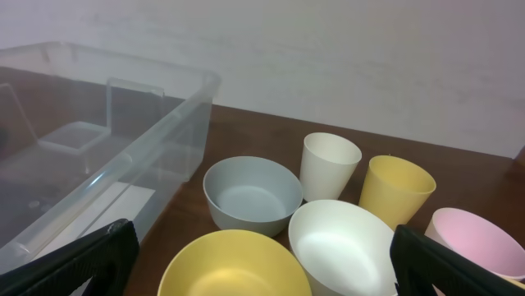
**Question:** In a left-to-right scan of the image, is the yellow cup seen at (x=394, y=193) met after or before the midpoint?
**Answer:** after

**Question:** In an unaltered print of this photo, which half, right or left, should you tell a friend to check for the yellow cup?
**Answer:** right

